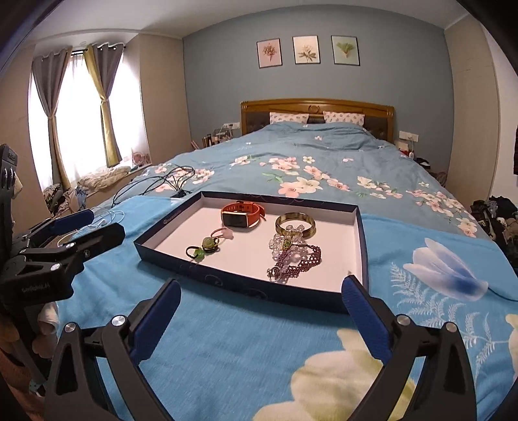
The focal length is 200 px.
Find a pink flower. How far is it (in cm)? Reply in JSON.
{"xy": [290, 189], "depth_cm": 56.9}
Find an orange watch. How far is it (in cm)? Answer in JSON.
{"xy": [240, 214], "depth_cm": 30.2}
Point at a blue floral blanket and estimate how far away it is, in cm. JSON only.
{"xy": [230, 356], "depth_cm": 14.2}
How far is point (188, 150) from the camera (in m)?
2.766
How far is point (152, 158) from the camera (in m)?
2.195
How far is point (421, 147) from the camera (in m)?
1.593
